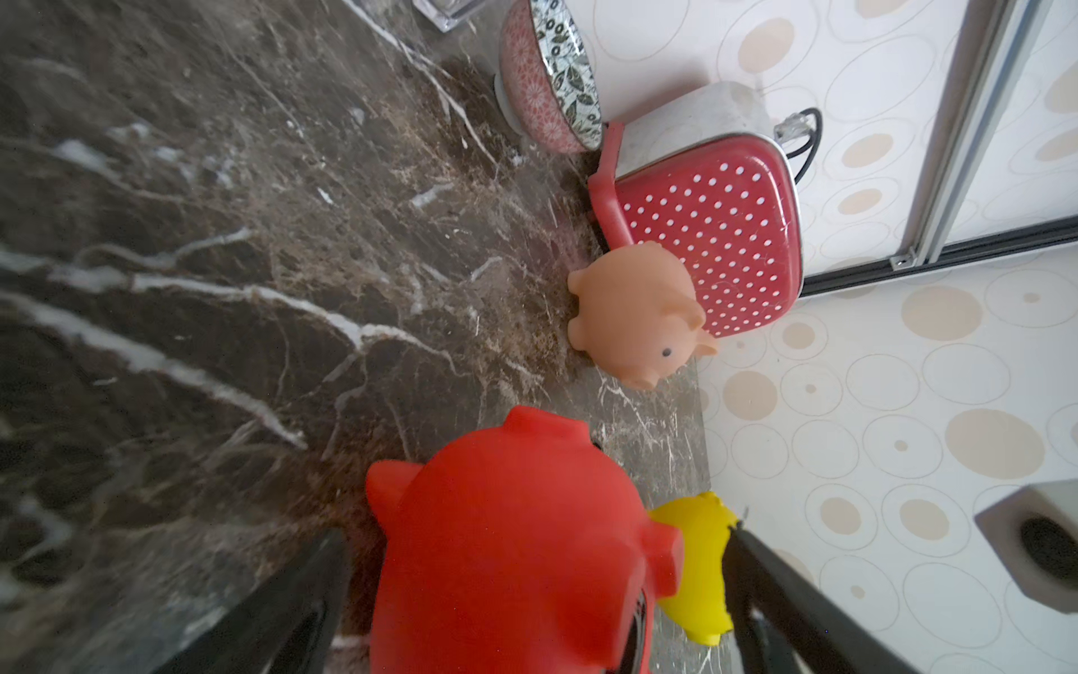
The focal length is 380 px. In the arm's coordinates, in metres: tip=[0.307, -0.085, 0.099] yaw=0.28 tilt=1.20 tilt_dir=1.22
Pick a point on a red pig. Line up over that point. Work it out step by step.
Red pig: pixel (514, 542)
Spot straight below the gripper: (467, 545)
Offset right in the image ≈ 0.008 m
Offset up in the image ≈ 0.001 m
Image right, in the arm's axes = (cos(yaw), sin(yaw)) = (cos(0.28), sin(0.28)) = (0.961, 0.276)
Image up, in the arm's axes = (-sin(yaw), cos(yaw)) = (-0.276, 0.961)
Move = offset right × image right + offset up × image up = 0.008 × (0.961, 0.276) + 0.001 × (-0.276, 0.961) = (0.007, 0.003) m
New position = tip + move = (0.307, -0.085) + (0.007, 0.003) = (0.314, -0.082) m
Length of the move = √(0.007² + 0.003²) = 0.008 m
Already lined up (within 0.02 m)? 0.008 < 0.02, so yes
